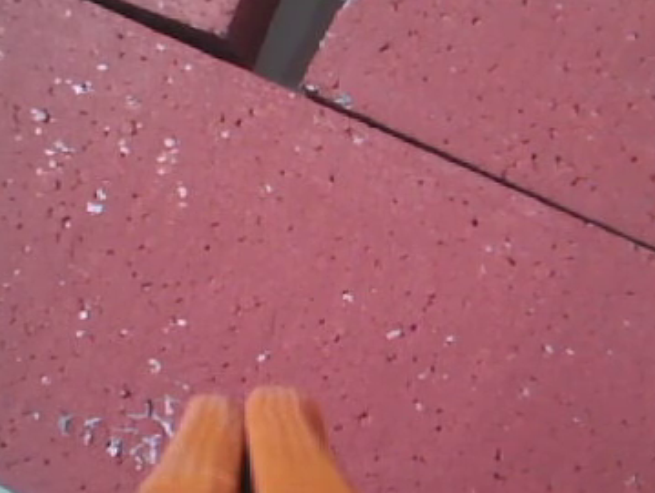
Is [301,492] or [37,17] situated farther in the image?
[37,17]

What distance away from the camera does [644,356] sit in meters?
0.21

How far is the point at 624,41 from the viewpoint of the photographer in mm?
216

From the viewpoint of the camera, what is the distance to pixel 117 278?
0.22 meters

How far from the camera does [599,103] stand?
0.708 feet

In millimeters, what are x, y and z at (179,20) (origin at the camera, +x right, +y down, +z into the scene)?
(-37, -57, 223)

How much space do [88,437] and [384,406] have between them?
0.07 meters

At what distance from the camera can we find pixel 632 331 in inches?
8.43

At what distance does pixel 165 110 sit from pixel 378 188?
57mm

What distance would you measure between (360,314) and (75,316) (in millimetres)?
71

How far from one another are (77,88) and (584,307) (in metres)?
0.13

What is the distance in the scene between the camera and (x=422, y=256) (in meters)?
0.22

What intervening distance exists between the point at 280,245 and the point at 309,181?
0.02 metres

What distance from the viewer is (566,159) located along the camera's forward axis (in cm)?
21.6

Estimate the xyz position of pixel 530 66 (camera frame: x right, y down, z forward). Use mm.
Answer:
(48, -43, 217)

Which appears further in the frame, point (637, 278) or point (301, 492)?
point (637, 278)

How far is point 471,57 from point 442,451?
9.4 cm

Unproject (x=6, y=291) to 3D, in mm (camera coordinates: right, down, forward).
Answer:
(-81, 11, 223)

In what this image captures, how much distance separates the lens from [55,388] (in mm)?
221

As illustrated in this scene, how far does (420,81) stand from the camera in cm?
21.9
